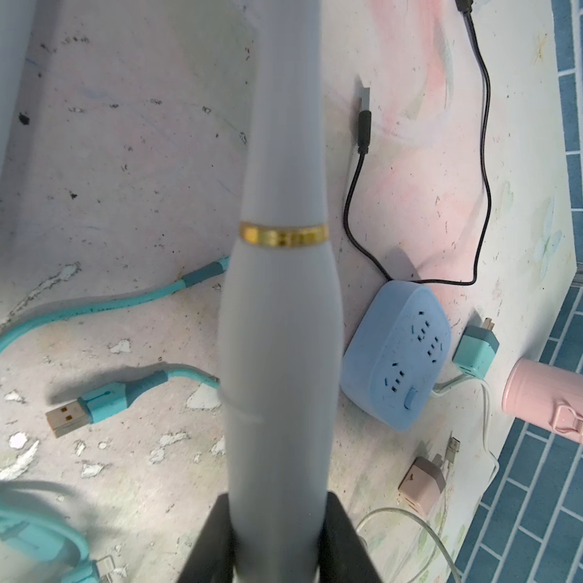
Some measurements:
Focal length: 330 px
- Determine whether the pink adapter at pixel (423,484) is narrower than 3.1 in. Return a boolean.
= True
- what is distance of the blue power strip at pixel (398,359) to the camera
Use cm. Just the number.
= 23.9
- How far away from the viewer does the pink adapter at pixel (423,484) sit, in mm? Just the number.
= 347
